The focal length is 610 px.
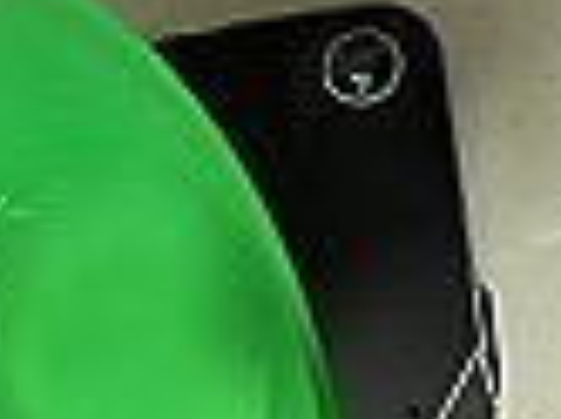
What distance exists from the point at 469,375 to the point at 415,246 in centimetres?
9.0

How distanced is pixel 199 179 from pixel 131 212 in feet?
0.104

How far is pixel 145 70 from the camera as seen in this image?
0.126 metres

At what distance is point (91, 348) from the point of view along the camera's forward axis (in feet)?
0.550

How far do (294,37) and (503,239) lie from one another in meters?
0.388

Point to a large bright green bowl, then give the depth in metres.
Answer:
(10, 287), 0.172 metres

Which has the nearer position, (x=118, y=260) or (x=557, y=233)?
(x=118, y=260)

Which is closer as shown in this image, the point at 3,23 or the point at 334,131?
the point at 3,23

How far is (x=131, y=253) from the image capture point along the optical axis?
0.167 m

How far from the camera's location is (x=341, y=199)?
1.401 ft

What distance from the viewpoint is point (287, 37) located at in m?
0.454

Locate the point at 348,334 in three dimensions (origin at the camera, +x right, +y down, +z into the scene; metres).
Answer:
(0.044, 0.083, 0.412)

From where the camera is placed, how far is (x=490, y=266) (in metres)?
0.717

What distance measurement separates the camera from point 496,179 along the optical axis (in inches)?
28.57

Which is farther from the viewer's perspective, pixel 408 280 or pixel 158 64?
pixel 408 280

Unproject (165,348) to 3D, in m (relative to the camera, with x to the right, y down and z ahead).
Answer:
(-0.031, 0.038, 0.163)

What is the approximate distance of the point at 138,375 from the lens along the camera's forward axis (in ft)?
0.541

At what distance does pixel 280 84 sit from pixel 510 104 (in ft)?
1.238
